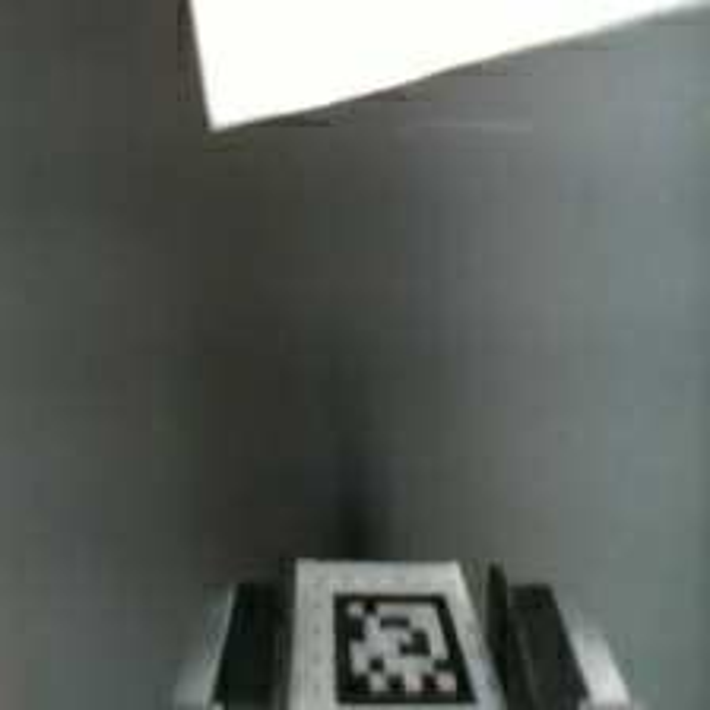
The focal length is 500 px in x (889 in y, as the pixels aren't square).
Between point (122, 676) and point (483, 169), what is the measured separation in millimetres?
94

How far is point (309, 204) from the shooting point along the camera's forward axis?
98 millimetres

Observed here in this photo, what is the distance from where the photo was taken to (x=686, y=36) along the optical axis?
102 millimetres

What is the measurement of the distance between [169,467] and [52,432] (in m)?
0.022

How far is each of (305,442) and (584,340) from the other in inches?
2.35

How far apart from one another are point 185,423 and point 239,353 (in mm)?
13

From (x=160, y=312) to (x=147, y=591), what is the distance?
0.106 ft

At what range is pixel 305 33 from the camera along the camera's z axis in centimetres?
9.5

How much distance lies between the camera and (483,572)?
0.356 ft

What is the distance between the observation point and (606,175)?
0.103m

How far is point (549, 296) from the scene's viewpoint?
10.4 cm

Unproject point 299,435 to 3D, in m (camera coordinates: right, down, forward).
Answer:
(-0.012, 0.010, 0.102)

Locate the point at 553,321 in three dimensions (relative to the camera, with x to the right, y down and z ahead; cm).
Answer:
(4.0, -0.3, 10.5)

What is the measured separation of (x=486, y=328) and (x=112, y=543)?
3.13 inches

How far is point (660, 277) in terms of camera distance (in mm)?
106

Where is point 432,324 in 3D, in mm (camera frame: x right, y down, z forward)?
(15, -3, 103)

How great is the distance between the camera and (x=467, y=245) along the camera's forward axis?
0.102m

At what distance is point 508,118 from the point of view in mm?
100

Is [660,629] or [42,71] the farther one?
[660,629]

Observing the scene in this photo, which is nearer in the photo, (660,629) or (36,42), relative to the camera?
(36,42)
